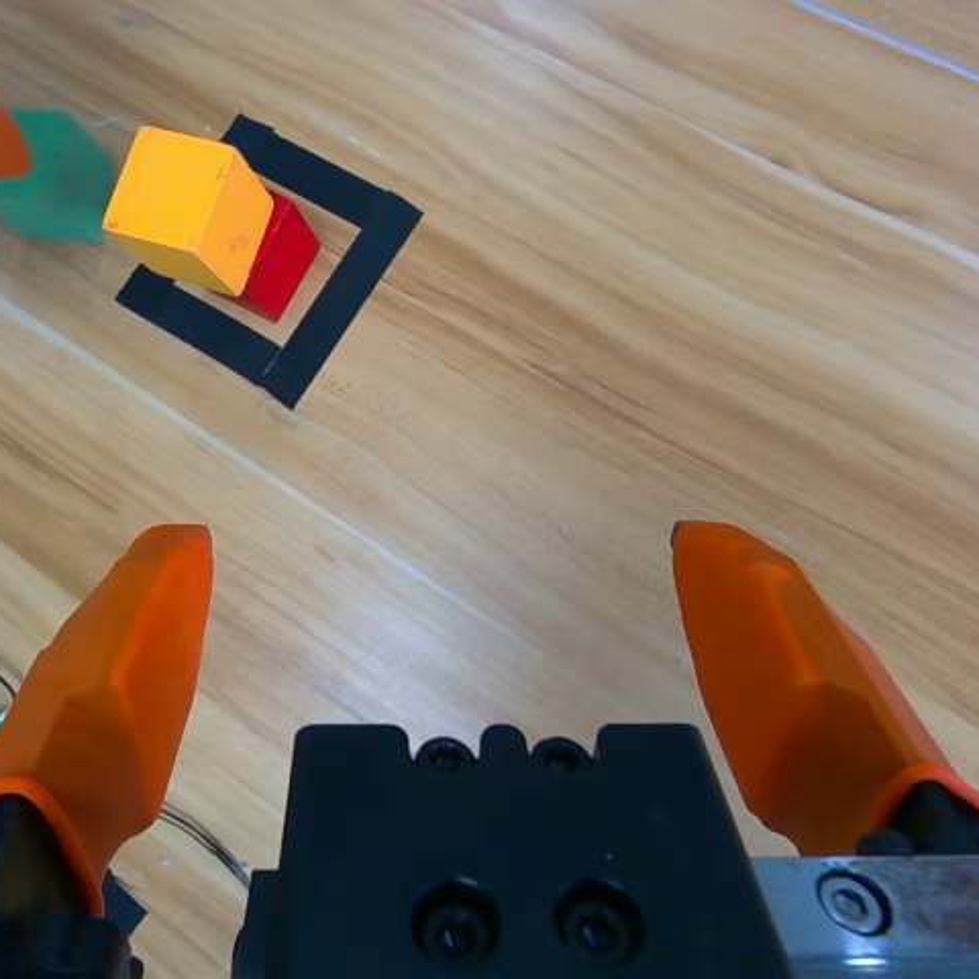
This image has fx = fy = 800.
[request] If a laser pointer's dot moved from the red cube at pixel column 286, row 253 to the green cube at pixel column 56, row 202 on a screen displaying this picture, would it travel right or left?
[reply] left
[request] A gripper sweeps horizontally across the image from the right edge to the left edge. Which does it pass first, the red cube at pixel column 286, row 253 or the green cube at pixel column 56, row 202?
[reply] the red cube
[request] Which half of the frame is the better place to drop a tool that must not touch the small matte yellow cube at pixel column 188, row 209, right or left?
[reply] right
